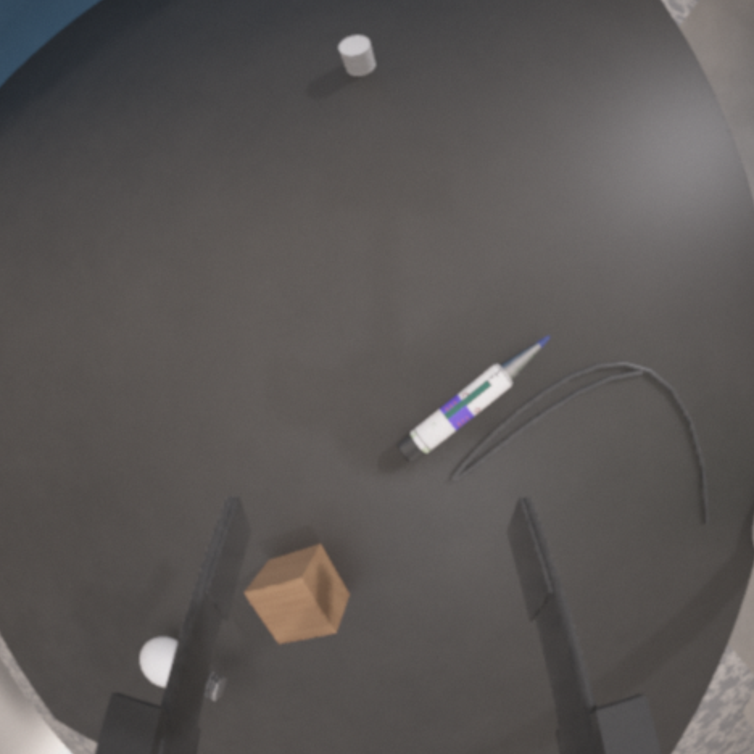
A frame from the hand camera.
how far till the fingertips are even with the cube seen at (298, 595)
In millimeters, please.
24 millimeters.
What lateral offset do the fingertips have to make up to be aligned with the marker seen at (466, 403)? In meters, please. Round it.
0.05 meters to the right.
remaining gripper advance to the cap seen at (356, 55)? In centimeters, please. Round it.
17 centimeters.
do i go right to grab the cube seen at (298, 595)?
No.
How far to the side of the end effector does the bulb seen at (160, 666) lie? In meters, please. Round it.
0.18 meters to the left.
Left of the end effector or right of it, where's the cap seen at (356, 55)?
Left.
